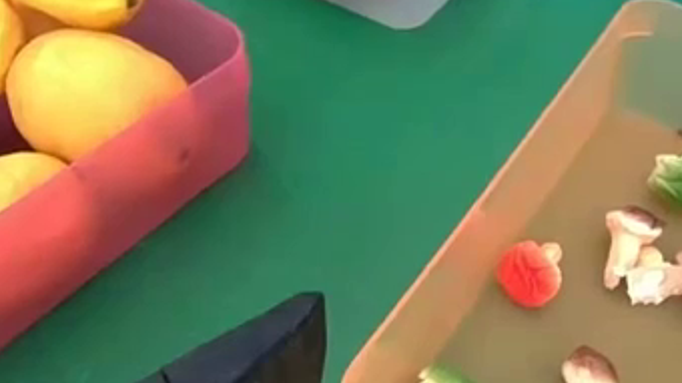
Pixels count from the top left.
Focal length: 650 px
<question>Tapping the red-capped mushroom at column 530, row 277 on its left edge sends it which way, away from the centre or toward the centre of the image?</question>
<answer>away from the centre</answer>
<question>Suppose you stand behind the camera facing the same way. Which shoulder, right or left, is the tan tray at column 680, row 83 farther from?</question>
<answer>left</answer>
